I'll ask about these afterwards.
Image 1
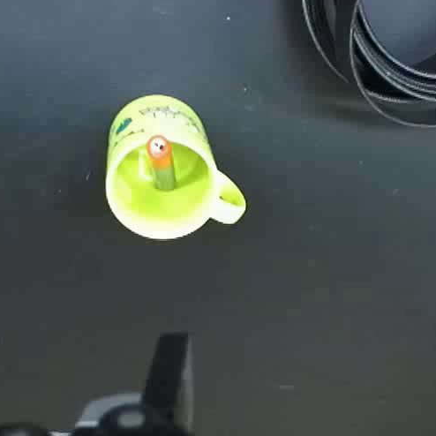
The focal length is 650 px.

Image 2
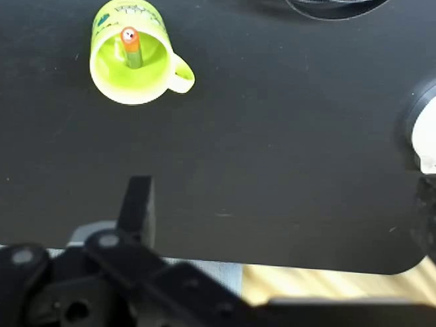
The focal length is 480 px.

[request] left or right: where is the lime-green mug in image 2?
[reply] left
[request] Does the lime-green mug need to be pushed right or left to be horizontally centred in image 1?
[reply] right
